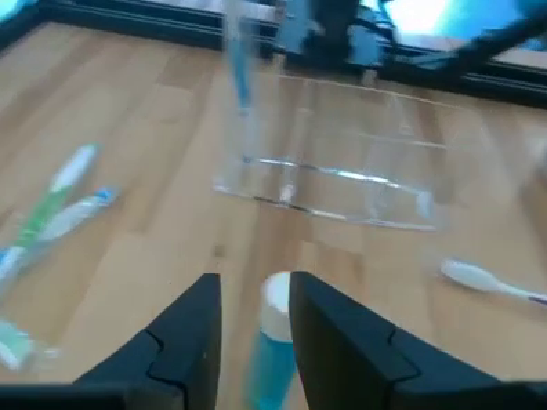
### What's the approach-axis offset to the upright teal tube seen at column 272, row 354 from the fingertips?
6.5 centimeters

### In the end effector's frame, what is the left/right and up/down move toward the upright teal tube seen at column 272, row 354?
1.3 centimeters right and 7.2 centimeters down

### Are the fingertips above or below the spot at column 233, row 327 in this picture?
above

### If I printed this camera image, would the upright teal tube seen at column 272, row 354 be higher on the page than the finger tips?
no

